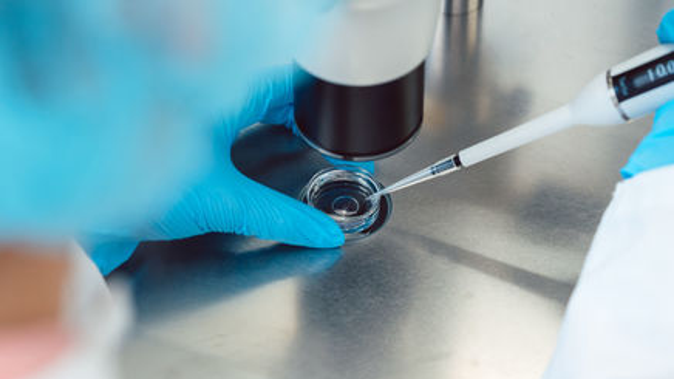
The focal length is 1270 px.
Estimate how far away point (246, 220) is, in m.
0.50
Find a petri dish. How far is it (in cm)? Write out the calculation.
Position in the image: (347, 198)
Endpoints: (311, 178), (382, 221)
Apparent span = √((382 − 311)² + (221 − 178)²) = 83 px
True span ≈ 3.5 cm
Distance from the camera = focal length × true span ÷ apparent span = 1270 × 3.5 ÷ 83 = 53.6 cm
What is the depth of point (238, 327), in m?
0.50
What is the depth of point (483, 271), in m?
0.51
